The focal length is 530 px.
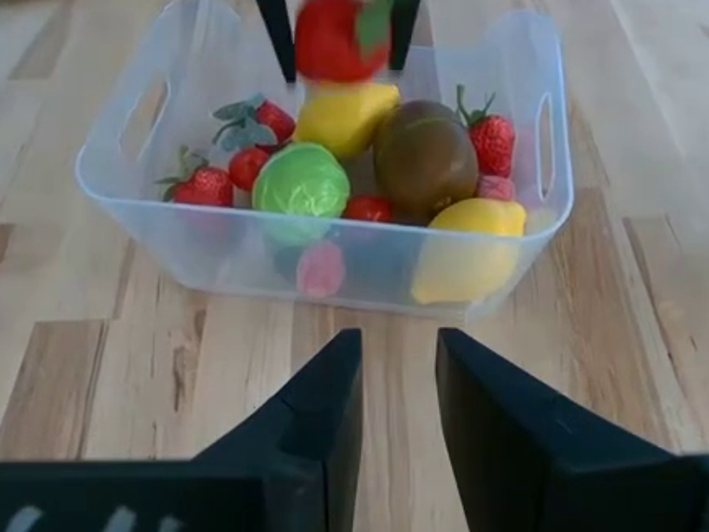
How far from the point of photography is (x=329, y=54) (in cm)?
22.3

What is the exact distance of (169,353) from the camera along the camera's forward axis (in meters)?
0.255

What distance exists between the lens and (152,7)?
40.8 cm

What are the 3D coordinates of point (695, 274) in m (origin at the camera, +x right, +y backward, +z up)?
(0.173, -0.268, -0.004)

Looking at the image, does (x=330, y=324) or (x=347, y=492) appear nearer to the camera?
(x=347, y=492)

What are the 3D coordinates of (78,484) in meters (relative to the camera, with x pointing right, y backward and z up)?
(-0.019, -0.036, -0.015)

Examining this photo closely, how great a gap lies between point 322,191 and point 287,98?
4.69 inches

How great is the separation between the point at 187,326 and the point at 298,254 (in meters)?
0.077

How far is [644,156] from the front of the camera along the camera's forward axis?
1.015ft

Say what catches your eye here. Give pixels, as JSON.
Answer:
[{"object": "small clear plastic rectangular container", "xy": [332, 178]}]

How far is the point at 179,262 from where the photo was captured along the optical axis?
0.815 ft

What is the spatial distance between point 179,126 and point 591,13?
304mm

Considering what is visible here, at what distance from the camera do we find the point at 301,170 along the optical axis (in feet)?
0.834

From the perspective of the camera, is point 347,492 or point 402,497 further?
point 402,497

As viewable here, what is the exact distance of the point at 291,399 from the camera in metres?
0.074

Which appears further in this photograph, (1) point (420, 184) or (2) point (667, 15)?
(2) point (667, 15)

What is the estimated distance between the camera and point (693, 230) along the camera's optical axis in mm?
281

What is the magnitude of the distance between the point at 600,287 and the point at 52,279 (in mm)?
285
